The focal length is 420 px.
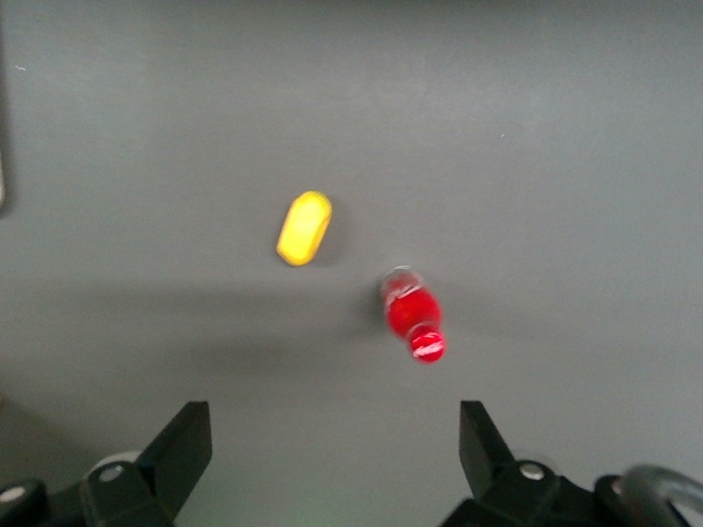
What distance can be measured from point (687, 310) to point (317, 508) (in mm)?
543

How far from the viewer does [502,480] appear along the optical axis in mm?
93

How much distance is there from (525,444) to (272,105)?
1.727 feet

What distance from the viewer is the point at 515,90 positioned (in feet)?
1.517

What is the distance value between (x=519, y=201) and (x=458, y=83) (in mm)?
149

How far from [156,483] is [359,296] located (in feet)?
1.317

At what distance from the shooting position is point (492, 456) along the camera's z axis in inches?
4.14

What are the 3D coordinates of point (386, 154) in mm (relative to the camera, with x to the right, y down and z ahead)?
(33, -122, 470)

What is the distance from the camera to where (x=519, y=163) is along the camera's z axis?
0.479 meters

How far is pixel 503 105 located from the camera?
18.31 inches

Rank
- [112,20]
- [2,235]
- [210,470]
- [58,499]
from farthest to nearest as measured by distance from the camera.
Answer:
[210,470] → [2,235] → [112,20] → [58,499]

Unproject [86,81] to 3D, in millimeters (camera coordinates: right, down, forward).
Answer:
(-284, -192, 440)

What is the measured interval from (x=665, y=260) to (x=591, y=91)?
22.6cm

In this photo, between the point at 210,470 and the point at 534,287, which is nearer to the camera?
the point at 534,287

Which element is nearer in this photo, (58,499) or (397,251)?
(58,499)

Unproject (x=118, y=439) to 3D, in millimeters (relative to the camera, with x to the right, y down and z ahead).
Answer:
(-301, 222, 530)

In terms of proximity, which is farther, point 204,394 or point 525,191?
point 204,394

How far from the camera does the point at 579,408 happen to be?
1.805 ft

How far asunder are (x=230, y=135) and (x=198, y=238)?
121 millimetres

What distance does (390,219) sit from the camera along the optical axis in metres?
0.486

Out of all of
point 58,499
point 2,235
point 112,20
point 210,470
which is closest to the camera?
point 58,499

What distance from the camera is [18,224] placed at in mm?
467

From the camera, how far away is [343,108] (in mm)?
458
